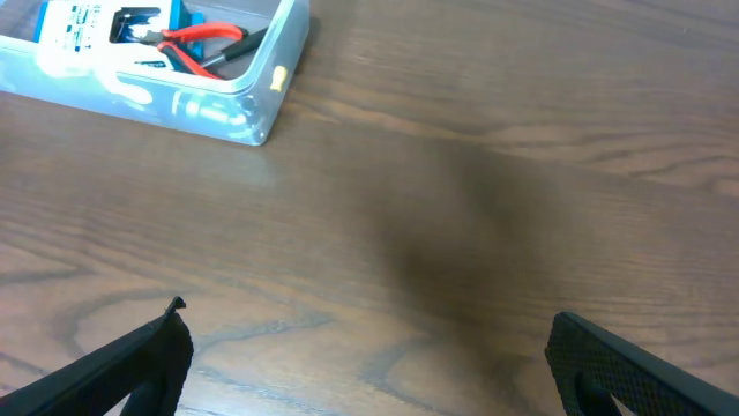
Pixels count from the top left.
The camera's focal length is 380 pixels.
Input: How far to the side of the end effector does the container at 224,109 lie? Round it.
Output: 0.11 meters to the left.
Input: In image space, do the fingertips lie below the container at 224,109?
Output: Yes.
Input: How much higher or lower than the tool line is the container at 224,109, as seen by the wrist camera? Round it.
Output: 0.02 meters up.
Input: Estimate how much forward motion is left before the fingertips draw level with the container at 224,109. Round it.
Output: 0.22 meters.
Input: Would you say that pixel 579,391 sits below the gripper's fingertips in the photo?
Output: Yes.
